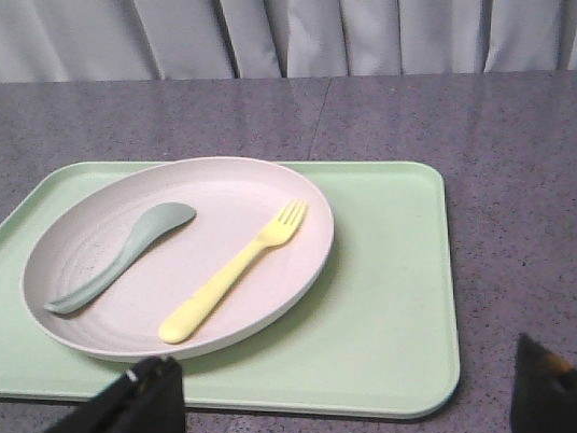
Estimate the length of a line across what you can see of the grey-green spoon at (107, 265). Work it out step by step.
Physical span: about 13.2 cm
Opposite edges: (52, 311), (182, 203)
Span in pixels = sqrt((182 - 52)^2 + (311 - 203)^2) = 169 px
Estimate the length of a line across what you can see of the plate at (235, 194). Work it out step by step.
Physical span: about 21.6 cm
Opposite edges: (28, 310), (329, 210)
Span in pixels = sqrt((329 - 28)^2 + (310 - 210)^2) = 317 px
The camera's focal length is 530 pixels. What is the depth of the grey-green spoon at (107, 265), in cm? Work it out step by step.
Distance from the camera = focal length * physical span / span in pixels = 530 * 13.2 / 169 = 41.4 cm
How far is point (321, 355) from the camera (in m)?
0.337
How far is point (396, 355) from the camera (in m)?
0.333
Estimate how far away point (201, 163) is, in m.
0.478
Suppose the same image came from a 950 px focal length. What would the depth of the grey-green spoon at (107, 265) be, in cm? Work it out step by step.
Distance from the camera = focal length * physical span / span in pixels = 950 * 13.2 / 169 = 74.2 cm
